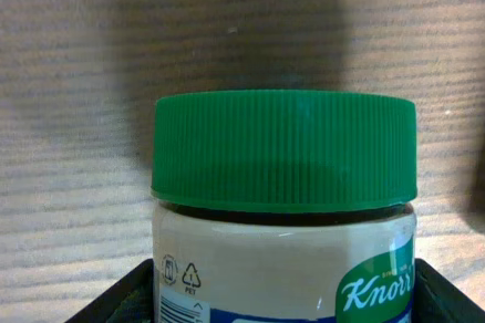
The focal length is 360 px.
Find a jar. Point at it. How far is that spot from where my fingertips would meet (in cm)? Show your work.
Where the fingertips would meet: at (280, 282), depth ~ 9.5 cm
Jar: at (285, 184), depth ~ 6.5 cm
Ahead = object depth - fingertip depth = 6.5 - 9.5 = -3.0 cm
Right of the fingertips ~ 0.1 cm
Down from the fingertips ~ -2.8 cm
Total distance = sqrt(ahead**2 + right**2 + down**2) = sqrt((-3.0)**2 + 0.1**2 + (-2.8)**2) = 4.1 cm
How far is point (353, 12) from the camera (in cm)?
12.3
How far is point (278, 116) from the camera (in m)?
0.065
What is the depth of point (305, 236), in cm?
6.4
